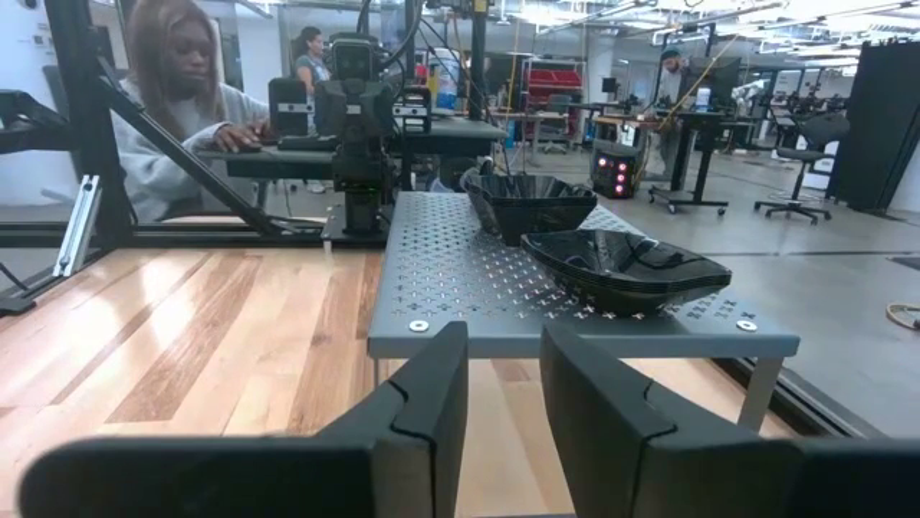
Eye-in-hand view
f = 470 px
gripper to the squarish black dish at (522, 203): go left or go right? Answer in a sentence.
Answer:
For alignment with the squarish black dish at (522, 203), the direction of travel is right.
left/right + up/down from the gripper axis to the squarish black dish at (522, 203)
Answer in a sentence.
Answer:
To center the squarish black dish at (522, 203) on the tool axis, the gripper moves 1.3 inches right and 0.9 inches down.
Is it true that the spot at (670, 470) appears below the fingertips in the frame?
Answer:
Yes.
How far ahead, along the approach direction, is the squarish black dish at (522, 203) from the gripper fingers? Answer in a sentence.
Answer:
Projected onto the approach axis, the distance from the fingertips to the squarish black dish at (522, 203) comes to 9.2 inches.
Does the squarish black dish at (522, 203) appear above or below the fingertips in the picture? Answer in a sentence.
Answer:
The squarish black dish at (522, 203) appears above the fingertips in the picture.
